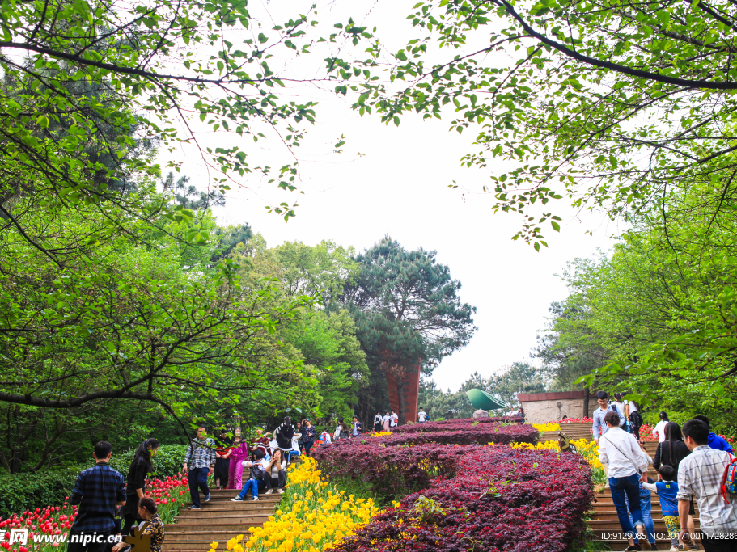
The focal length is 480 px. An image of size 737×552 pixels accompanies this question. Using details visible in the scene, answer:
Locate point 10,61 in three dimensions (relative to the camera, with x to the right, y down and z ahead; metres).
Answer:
(-2.34, -1.40, 3.14)

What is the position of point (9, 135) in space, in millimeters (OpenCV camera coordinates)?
(-2394, -937, 3206)

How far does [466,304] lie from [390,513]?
3300 centimetres

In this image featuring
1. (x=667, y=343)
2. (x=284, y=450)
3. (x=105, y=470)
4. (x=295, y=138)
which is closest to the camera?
(x=667, y=343)

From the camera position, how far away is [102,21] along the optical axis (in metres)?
3.75

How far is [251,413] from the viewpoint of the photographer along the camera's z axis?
18829mm

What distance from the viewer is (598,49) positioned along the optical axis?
464 centimetres

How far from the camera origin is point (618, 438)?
5.65 meters

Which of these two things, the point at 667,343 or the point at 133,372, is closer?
the point at 667,343

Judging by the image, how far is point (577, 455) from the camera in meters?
8.88

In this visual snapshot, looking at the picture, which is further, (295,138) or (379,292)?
(379,292)

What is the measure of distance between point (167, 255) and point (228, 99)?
14.2 meters

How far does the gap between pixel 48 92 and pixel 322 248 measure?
99.7ft

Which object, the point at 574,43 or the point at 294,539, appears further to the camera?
the point at 294,539

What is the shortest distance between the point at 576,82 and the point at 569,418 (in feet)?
87.2

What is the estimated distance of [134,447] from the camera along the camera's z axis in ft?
47.1

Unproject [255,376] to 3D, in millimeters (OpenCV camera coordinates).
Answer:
(-1042, 922, 4431)

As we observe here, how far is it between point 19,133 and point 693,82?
16.1ft

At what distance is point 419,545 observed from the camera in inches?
154

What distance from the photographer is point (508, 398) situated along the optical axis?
51.2 m

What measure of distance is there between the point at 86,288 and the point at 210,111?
2.78 meters

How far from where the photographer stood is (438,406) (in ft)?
153

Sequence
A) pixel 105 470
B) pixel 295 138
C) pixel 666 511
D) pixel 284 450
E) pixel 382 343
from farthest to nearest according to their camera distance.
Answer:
1. pixel 382 343
2. pixel 284 450
3. pixel 666 511
4. pixel 105 470
5. pixel 295 138
